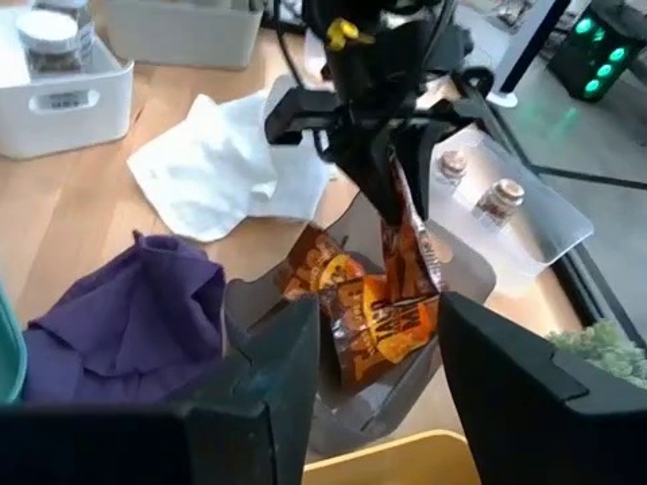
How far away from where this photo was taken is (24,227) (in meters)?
0.369

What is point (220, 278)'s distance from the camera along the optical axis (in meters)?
0.272

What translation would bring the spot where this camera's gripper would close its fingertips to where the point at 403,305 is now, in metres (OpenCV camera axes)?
(0.051, 0.031, 0.236)

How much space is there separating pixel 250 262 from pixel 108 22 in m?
0.354

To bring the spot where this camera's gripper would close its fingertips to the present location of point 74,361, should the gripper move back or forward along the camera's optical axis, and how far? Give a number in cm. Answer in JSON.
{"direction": "forward", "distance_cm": 14.8}

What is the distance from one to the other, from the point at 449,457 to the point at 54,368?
0.240 meters

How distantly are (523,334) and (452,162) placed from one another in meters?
0.448

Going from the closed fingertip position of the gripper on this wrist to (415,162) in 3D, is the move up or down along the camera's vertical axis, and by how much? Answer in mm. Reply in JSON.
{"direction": "up", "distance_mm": 81}

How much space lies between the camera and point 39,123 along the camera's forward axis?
0.393 meters

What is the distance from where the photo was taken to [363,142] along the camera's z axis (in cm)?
32.0

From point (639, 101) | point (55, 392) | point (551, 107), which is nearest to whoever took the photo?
point (55, 392)

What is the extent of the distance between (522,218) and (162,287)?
1.409 ft

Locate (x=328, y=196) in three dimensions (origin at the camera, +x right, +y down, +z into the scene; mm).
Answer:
(6, -52, 493)

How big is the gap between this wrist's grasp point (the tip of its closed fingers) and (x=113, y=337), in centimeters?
22.7

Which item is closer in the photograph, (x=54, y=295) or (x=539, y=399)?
(x=539, y=399)

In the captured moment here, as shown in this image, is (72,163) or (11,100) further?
(72,163)

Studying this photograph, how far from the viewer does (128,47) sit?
54.8 cm

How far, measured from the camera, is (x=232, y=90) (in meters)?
0.575

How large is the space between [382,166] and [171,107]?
317 mm

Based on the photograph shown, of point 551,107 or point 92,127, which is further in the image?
point 551,107

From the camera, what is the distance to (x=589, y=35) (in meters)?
3.366

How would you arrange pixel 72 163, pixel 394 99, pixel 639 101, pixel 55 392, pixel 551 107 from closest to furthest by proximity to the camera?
pixel 55 392, pixel 394 99, pixel 72 163, pixel 551 107, pixel 639 101

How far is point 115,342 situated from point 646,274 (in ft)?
8.420

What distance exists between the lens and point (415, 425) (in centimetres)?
35.1

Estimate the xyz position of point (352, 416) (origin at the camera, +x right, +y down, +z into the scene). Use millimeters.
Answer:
(23, 135, 337)

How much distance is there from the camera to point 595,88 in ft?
11.228

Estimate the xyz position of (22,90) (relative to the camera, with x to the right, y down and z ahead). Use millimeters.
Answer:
(-249, -125, 362)
